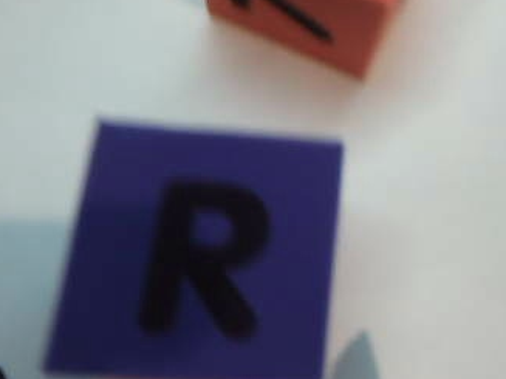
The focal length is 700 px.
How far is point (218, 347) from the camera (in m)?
0.13
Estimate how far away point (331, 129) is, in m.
0.20
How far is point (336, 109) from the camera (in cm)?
20.2
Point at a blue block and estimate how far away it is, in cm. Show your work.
Pixel: (198, 273)
Endpoints: (71, 247), (332, 267)
Span in pixels = √((332 − 71)² + (267 − 247)²) = 262 px
True span ≈ 4.9 cm
Distance from the camera = focal length × true span ÷ span in pixels = 700 × 4.9 ÷ 262 = 13.1 cm
